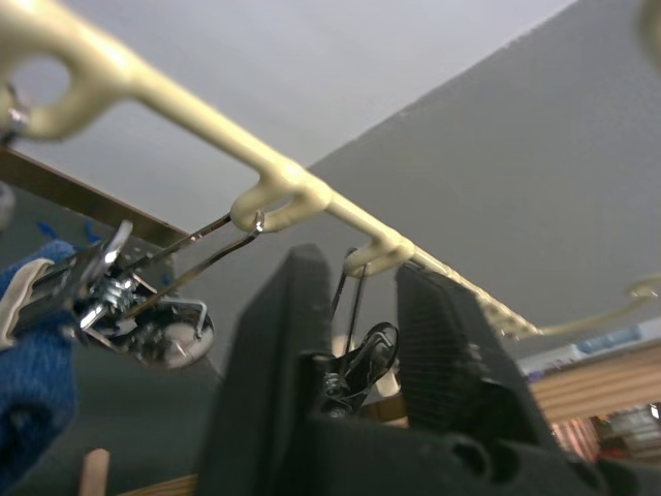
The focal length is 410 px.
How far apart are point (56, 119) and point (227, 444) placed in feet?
0.26

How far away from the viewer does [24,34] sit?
2.79 inches

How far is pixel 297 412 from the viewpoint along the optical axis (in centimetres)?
6.5

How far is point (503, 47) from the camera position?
78.2 cm

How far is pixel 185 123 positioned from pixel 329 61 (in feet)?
2.45

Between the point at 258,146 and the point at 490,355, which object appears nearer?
the point at 490,355

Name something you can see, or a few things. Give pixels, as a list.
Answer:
- clip [356,363]

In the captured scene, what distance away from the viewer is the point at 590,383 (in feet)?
1.31

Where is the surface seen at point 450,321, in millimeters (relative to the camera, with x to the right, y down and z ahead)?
(24, 14, 79)

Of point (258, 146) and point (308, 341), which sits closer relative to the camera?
point (308, 341)

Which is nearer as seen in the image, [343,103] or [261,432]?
[261,432]

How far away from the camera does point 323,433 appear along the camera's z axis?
5.1 cm

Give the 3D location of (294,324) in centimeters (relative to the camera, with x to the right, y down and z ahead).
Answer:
(-0.6, 1.4, 7.3)

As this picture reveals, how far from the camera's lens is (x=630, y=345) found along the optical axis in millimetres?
390

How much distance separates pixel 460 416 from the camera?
7.1cm

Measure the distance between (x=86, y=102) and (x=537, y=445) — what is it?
10.8 cm

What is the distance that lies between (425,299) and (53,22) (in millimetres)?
89

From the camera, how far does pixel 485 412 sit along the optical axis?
7.0 centimetres
